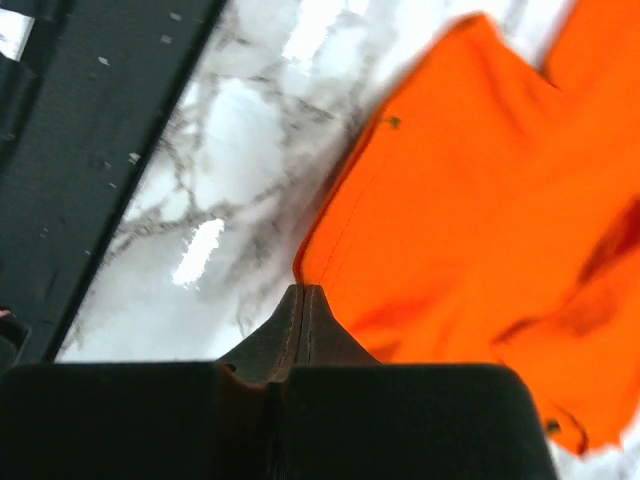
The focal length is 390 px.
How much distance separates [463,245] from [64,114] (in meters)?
0.205

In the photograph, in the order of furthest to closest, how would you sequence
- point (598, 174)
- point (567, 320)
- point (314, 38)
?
point (567, 320) → point (598, 174) → point (314, 38)

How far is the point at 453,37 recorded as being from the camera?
0.178m

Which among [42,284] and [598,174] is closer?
[42,284]

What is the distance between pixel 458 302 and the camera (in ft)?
0.797

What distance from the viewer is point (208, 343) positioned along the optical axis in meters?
0.212

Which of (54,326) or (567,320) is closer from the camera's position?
(54,326)

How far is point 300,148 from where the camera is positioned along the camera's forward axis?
0.181 m

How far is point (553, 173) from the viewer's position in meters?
0.226

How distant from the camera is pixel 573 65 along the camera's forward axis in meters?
0.202

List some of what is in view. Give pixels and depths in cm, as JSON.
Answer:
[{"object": "orange t-shirt", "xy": [481, 200], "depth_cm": 22.0}]

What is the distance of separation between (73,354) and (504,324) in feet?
0.853

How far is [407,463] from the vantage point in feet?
0.096

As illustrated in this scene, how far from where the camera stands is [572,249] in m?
0.258

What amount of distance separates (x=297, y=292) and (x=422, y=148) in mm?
106

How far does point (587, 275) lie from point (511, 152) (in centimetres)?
12.4

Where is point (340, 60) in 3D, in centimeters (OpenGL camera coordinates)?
(0.8, 7.9, -17.0)

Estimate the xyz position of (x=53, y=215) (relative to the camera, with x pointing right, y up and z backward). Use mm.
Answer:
(-113, 11, -163)
